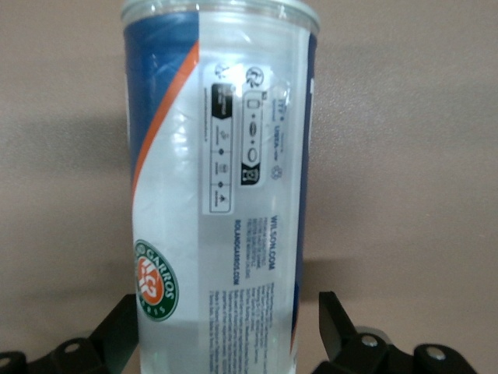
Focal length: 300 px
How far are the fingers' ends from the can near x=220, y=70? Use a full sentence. From the end effector fingertips to the can near x=220, y=70 it is 12.0 centimeters.
